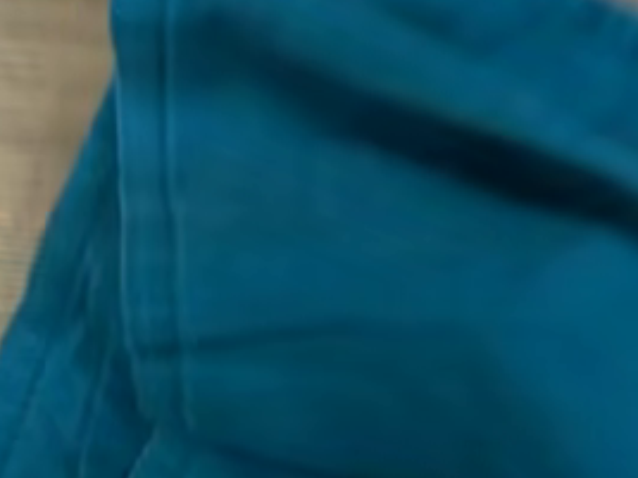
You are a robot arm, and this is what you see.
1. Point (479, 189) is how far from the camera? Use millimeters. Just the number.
214
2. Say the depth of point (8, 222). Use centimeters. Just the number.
18.2
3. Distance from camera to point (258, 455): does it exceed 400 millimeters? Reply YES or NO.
NO
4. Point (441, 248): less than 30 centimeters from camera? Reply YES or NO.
YES
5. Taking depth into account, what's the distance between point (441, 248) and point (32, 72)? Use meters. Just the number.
0.116
